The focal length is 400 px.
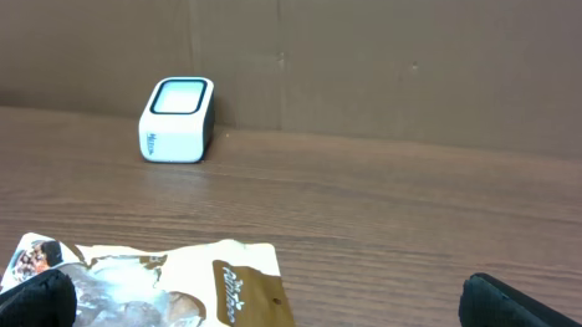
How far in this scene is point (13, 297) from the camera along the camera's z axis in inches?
2.91

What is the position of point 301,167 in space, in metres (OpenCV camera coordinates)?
(0.013, 0.004, 0.543)

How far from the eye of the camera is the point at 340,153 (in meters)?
0.582

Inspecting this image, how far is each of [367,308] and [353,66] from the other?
362 millimetres

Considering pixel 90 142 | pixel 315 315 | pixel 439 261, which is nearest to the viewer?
pixel 315 315

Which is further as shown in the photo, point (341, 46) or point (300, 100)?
point (300, 100)

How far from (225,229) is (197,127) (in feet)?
0.557

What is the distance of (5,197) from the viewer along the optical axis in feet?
1.547

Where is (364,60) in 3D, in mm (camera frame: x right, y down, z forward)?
(106, -148, 579)

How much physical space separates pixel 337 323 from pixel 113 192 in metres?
0.315

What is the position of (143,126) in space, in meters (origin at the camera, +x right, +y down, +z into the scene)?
(-0.199, -0.050, 0.533)

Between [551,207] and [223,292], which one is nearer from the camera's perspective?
[223,292]

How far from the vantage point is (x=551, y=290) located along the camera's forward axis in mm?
353

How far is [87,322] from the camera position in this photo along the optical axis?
0.284m

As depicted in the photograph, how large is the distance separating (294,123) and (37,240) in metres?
0.404

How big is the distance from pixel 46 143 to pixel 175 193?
285mm

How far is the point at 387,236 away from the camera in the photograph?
41.4 cm

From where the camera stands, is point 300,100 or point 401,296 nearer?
point 401,296

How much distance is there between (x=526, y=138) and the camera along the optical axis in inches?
22.68

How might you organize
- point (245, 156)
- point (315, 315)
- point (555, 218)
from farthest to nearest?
point (245, 156), point (555, 218), point (315, 315)

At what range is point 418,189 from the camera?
1.626ft

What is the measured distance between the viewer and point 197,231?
41.9 cm

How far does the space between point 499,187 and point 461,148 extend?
108 millimetres
